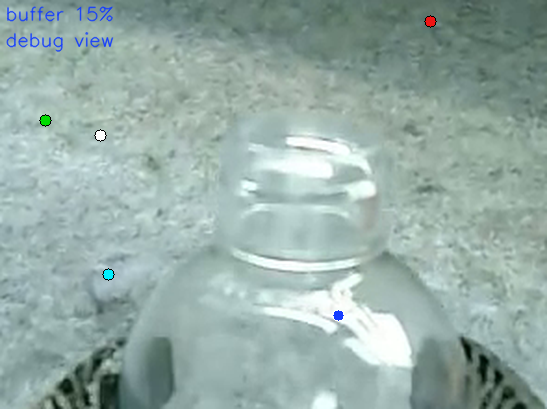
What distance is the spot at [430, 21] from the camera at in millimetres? That's 330mm.
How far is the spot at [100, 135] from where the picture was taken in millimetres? The camera is 297mm from the spot at [100, 135].
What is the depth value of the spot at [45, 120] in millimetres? That's 303mm.
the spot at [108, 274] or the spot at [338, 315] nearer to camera The spot at [338, 315], by the look of it.
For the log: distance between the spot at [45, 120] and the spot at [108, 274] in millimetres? Estimated: 75mm.
